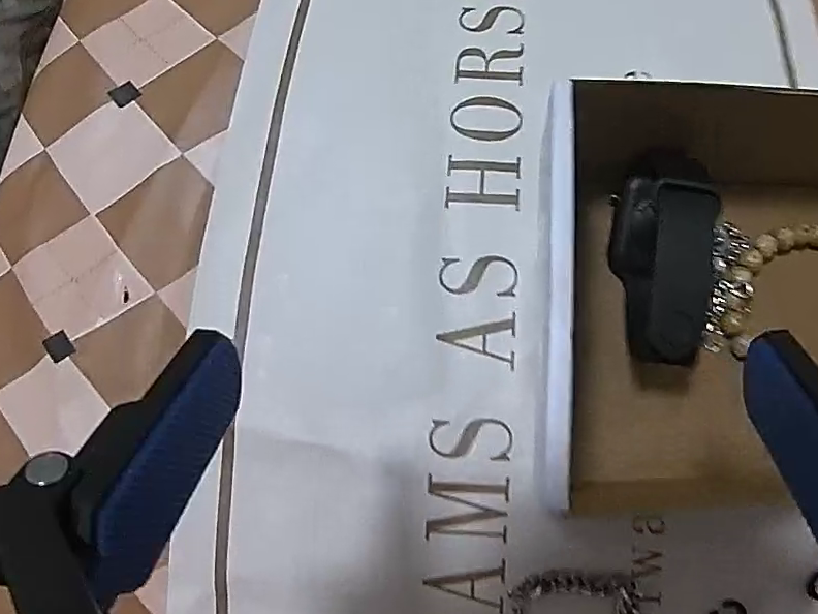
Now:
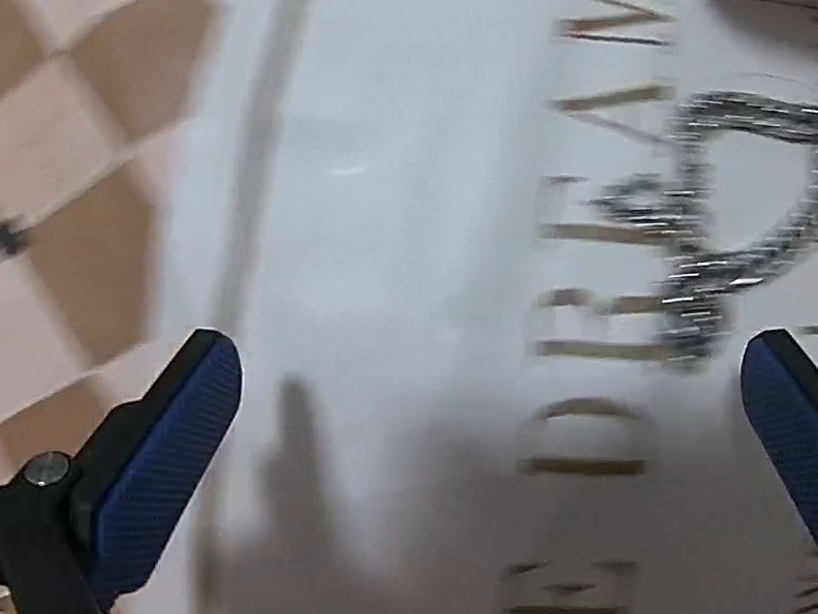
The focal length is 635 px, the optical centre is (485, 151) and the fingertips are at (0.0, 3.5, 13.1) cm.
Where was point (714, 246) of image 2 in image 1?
out of view
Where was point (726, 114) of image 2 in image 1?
[546, 583]
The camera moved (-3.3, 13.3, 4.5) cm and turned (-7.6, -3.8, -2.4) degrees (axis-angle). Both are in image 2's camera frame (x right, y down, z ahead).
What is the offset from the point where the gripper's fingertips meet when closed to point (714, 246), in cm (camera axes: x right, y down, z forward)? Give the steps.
Match in image 1: out of view, so can't triangulate
Estimated depth ≈ 14.1 cm
Right of the camera ≈ 5.4 cm
Down from the camera ≈ 2.2 cm
Offset = (right, down, depth) - fingertips = (5.4, 2.2, 14.1) - (0.0, 3.5, 13.1) = (5.4, -1.3, 1.0) cm
Between the fingers? no
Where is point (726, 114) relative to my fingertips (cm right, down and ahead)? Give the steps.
Match in image 1: (546, 583)
Lens distortion: too large to triangulate
Estimated depth ≈ 15.1 cm
Right of the camera ≈ 6.1 cm
Down from the camera ≈ -0.9 cm
Offset = (right, down, depth) - fingertips = (6.1, -0.9, 15.1) - (0.0, 3.5, 13.1) = (6.1, -4.4, 2.0) cm
Between the fingers? no
